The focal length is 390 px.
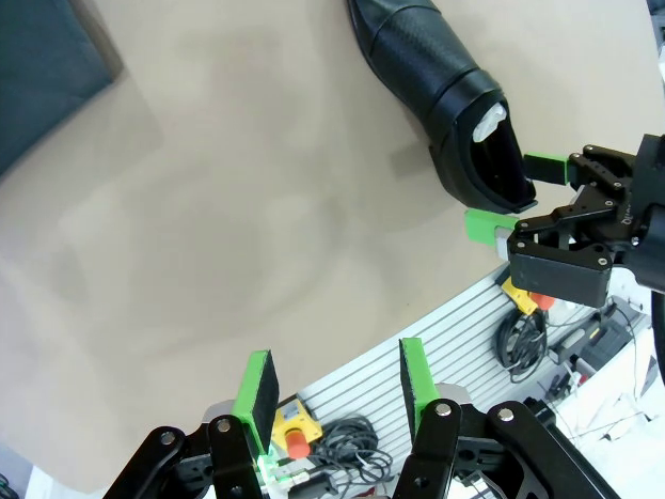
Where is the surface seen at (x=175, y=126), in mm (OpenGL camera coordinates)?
(-138, 108, -311)

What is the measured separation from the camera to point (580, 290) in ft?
0.600

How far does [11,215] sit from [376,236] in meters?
0.382

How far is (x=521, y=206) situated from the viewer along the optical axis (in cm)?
33.9

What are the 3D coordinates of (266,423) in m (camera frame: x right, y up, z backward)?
(-0.023, -0.059, -0.122)

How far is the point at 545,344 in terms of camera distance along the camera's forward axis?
74.6cm

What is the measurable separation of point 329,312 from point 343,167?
0.161m

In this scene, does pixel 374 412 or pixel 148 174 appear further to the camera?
pixel 374 412

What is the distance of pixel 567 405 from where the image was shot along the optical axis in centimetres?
76.6

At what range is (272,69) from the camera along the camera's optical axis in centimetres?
31.6

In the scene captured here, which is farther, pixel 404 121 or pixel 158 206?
pixel 404 121

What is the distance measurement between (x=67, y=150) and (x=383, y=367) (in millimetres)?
589

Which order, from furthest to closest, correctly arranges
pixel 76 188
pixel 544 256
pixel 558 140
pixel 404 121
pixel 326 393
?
pixel 326 393, pixel 558 140, pixel 404 121, pixel 76 188, pixel 544 256

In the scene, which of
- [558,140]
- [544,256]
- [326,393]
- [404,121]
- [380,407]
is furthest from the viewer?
[380,407]

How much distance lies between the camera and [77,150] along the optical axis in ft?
0.947

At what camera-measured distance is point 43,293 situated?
1.057 feet

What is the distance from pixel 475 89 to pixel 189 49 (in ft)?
0.792

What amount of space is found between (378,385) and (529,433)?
2.074 ft

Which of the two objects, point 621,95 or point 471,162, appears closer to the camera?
point 471,162

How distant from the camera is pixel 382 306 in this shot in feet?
1.459

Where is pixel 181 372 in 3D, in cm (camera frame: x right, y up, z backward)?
(-17.1, -13.9, -40.3)

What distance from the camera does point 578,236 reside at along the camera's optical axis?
0.671 feet

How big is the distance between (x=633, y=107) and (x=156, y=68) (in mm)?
651
